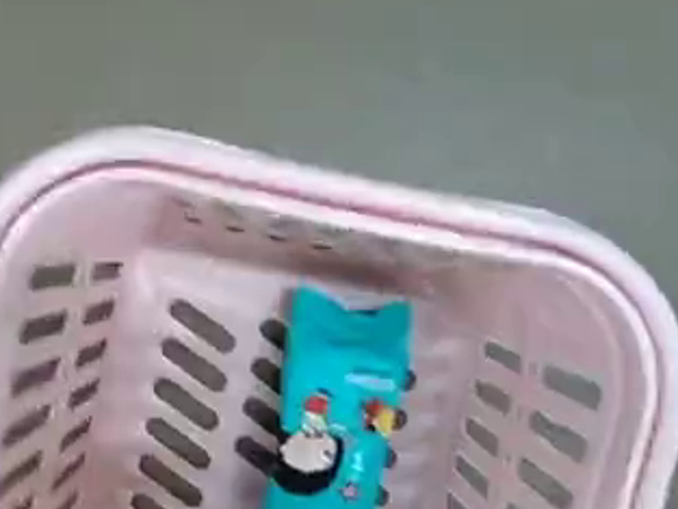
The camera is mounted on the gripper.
- Measure how far pixel (527,42) and the teal box at (328,442) are from each other.
- approx. 19.0 cm
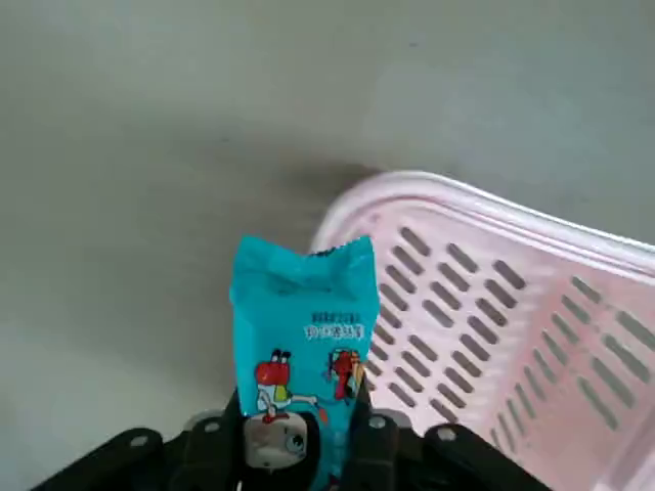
- Measure how far the teal snack packet at (304,331) and pixel (262,323) are from each other.
- approx. 1.3 cm
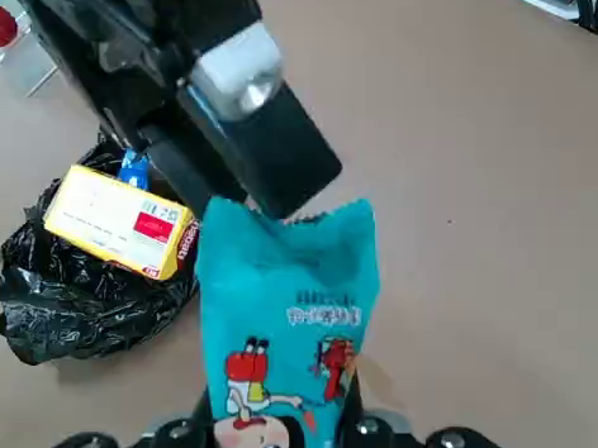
- Measure how far pixel (123,238) and the teal snack packet at (284,324) are from each other.
- approx. 54.2 cm
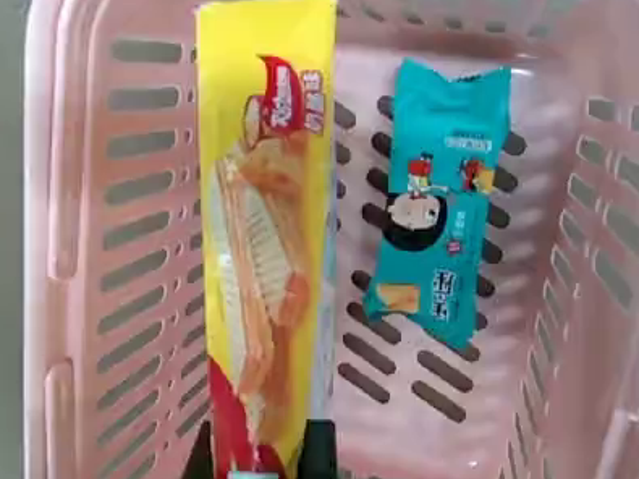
- Measure how far pixel (162,84) and the pink basket at (96,177) are from each other.
- approx. 4.8 cm
